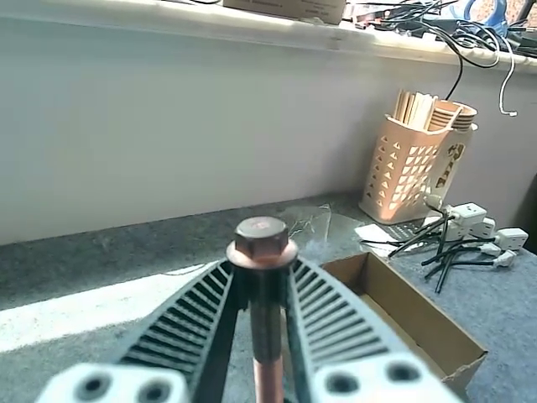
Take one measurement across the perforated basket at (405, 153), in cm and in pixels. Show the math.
Actual span: about 15.5 cm
Opposite edges: (389, 224), (414, 130)
Span in the image = sqrt((414 - 389)^2 + (224 - 130)^2) = 97 px
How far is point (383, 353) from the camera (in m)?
0.082
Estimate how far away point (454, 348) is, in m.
0.355
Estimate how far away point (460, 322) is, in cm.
43.1
